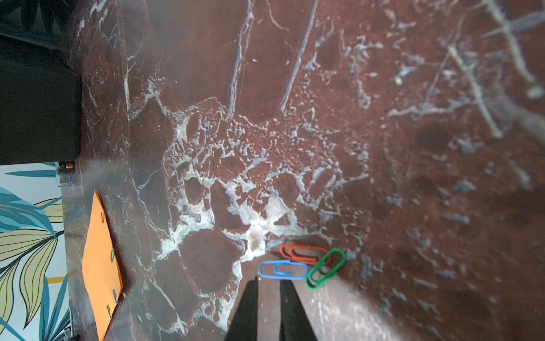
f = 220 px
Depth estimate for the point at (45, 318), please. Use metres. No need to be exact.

Somewhere near 0.60 m.

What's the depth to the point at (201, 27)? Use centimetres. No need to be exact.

Depth: 15 cm.

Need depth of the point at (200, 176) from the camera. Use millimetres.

Roughly 163 mm from the viewpoint.

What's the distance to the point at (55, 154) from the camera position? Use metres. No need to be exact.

0.36 m, roughly.

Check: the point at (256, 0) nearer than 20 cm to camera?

yes

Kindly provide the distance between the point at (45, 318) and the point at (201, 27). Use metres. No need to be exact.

Around 0.87 m.

